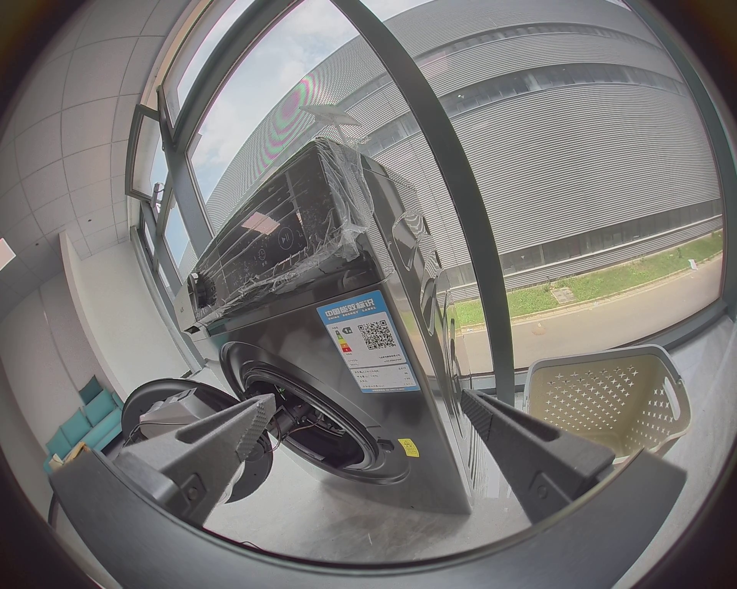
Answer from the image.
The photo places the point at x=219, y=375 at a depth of 442 millimeters.
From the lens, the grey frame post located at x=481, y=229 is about 436 millimeters away.
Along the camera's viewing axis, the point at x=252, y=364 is 319 millimeters out.
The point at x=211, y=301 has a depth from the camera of 255 millimeters.
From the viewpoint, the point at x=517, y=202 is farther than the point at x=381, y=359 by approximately 307 millimeters.
